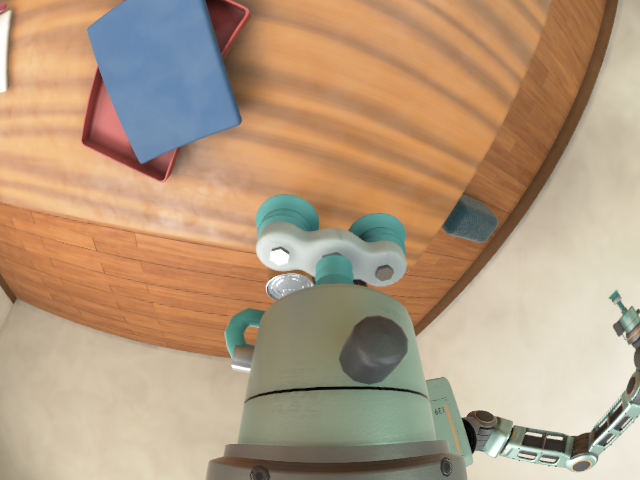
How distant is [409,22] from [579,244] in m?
1.633

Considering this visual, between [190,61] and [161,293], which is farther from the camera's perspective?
[161,293]

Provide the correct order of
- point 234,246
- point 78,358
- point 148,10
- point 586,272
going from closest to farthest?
1. point 148,10
2. point 234,246
3. point 586,272
4. point 78,358

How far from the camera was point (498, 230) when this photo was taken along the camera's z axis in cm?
159.0

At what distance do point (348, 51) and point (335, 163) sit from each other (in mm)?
137

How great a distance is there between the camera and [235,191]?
1.035 feet

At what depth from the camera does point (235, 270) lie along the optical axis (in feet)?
5.055

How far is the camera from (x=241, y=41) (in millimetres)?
198

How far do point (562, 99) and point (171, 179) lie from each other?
1992 millimetres

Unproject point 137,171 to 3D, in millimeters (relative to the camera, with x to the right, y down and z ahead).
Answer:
(-222, -83, 251)

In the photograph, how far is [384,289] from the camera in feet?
6.062

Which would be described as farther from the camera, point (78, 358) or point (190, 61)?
point (78, 358)

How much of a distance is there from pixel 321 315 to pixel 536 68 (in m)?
1.696

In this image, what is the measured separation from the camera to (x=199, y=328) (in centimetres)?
196.3

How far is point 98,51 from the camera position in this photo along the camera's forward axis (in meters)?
0.138

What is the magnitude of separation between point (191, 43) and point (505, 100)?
15.22 inches

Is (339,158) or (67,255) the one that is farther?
(67,255)

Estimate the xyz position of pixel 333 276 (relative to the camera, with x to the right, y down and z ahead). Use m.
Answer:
(0.005, 0.014, 0.097)

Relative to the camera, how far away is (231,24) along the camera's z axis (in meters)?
0.182

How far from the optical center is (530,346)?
115.6 centimetres

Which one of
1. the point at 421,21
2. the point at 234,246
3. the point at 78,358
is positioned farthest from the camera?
the point at 78,358

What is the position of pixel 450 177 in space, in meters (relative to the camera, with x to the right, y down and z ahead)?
(0.191, -0.091, 0.336)

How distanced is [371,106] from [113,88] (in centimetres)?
28.6
